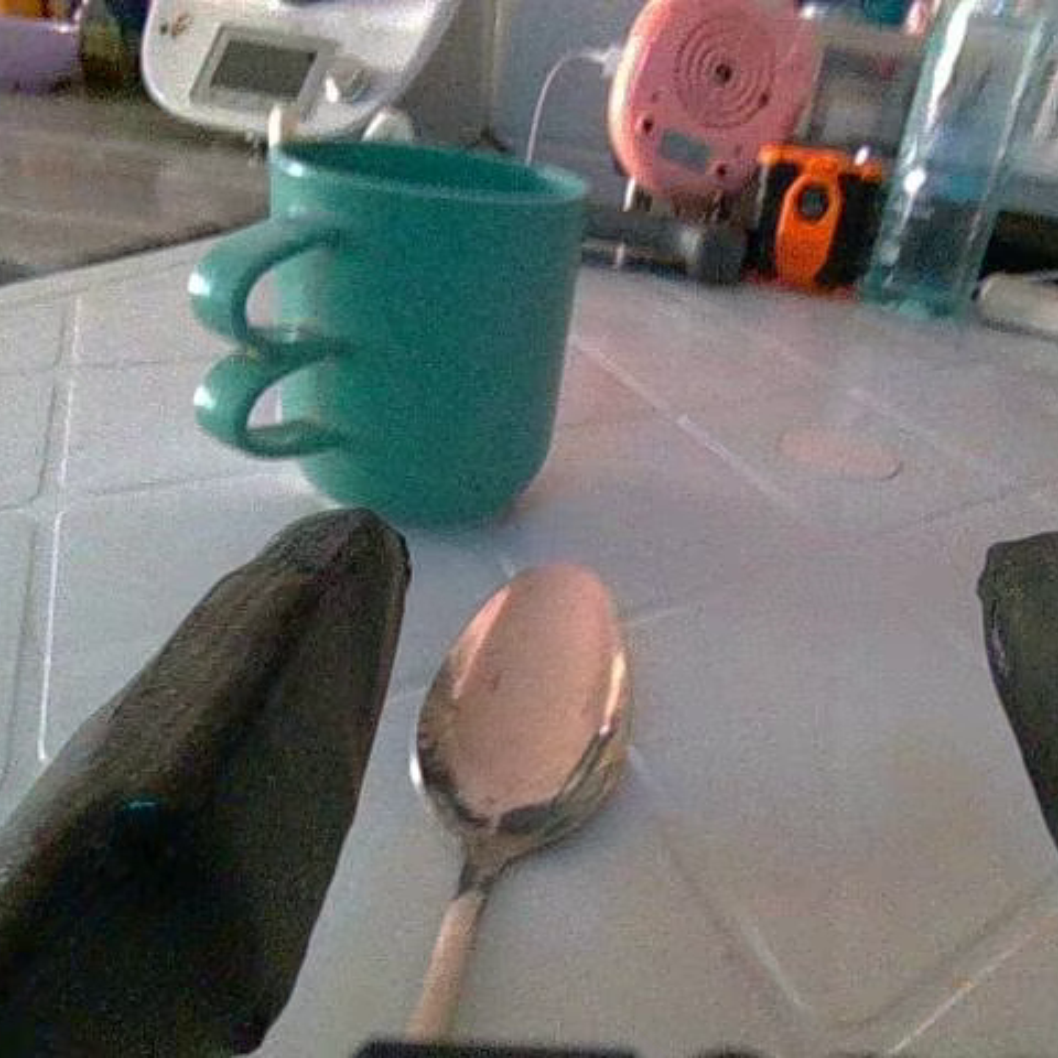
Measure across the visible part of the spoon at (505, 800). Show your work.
True size ≈ 3.3 cm
Edges: (414, 735), (559, 839)
Size in pixels = √((559 - 414)² + (839 - 735)²) = 178 px
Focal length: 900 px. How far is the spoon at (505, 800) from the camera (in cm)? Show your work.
Depth = focal length · true size / size in pixels = 900 · 3.3 / 178 = 16.7 cm
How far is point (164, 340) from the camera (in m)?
0.353
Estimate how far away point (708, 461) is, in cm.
32.5
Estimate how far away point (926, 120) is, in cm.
53.3
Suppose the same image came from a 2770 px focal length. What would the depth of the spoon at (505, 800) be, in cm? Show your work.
Depth = focal length · true size / size in pixels = 2770 · 3.3 / 178 = 51.4 cm
